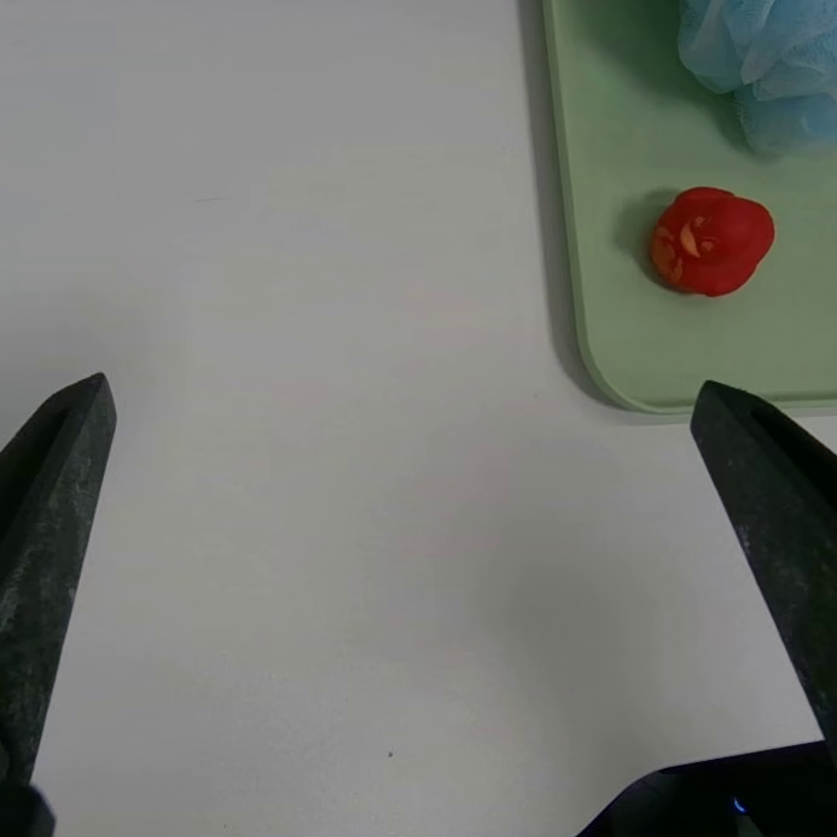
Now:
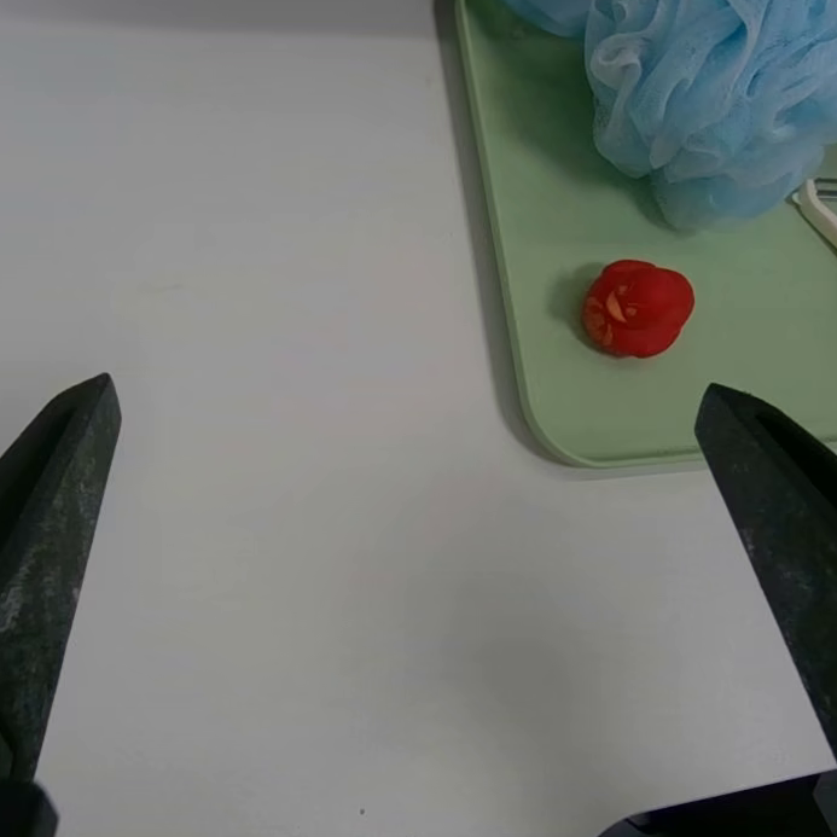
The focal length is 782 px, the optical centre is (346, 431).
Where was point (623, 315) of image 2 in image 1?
[698, 250]
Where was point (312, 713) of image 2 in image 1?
[343, 654]
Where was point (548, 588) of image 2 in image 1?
[594, 537]
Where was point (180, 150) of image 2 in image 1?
[221, 43]
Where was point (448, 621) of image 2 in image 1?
[488, 566]
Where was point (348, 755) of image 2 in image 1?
[378, 698]
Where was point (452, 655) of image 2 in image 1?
[490, 601]
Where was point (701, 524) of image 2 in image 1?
hidden
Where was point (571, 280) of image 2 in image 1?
[640, 207]
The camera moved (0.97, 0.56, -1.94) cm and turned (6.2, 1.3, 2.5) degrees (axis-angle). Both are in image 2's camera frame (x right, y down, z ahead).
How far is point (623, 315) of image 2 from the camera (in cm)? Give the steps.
Match in image 1: (698, 250)
Lens distortion: small
Without the rotation = (698, 250) rotated by (-6.2, -1.3, -2.5) degrees = (664, 324)
Shift in x = 664 − 623 = 41 px
Pixels from centre = 664 − 346 = 318 px
Depth = (focal length × move right − pixels from centre × move ahead) / shift = (782 × 0.97 − 318 × (-1.94)) / 41 = (758.54 − (-616.92)) / 41 = 1375.46 / 41 = 33.5 cm
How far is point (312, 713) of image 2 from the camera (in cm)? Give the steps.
Match in image 1: (343, 654)
Lens distortion: small
Without the rotation = (343, 654) rotated by (-6.2, -1.3, -2.5) degrees = (337, 749)
Shift in y = 749 − 713 = 36 px
Pixels from centre = 749 − 431 = 318 px
Depth = (focal length × move down − pixels from centre × move ahead) / shift = (782 × 0.56 − 318 × (-1.94)) / 36 = (437.92 − (-616.92)) / 36 = 1054.84 / 36 = 29.3 cm
